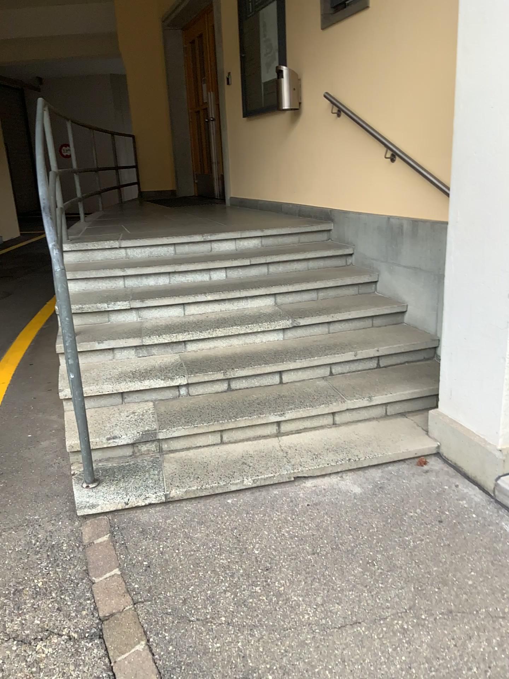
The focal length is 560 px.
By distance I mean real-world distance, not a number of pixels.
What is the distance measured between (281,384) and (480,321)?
3.74 feet

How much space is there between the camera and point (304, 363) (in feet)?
10.6

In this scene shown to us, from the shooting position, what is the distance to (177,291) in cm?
367

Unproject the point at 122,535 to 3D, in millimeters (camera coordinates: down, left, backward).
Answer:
(829, 535, -2293)

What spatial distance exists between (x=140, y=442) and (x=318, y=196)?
2.67 m

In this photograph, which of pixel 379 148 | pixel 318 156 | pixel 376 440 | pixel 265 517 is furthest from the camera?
pixel 318 156

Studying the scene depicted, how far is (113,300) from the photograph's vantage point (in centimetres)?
358

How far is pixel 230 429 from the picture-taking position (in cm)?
287

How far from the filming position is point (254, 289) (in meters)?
3.74

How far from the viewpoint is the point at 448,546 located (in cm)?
215

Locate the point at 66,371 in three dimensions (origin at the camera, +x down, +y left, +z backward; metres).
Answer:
(0.19, 0.90, -2.70)

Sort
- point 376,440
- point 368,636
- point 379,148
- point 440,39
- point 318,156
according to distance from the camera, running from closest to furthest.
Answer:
point 368,636, point 376,440, point 440,39, point 379,148, point 318,156

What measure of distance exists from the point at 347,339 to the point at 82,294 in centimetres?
170

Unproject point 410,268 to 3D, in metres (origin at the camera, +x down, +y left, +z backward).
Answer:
(-0.40, -0.98, -3.50)

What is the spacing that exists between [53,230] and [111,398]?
37.7 inches

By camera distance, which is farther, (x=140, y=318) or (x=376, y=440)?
(x=140, y=318)

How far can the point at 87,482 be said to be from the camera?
253 cm

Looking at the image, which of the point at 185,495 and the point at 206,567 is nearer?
the point at 206,567

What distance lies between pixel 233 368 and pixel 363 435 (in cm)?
82

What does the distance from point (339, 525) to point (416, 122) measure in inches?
91.1

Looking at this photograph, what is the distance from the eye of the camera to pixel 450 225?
242 cm

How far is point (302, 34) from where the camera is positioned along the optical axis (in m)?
4.53

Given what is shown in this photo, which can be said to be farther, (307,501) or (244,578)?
(307,501)
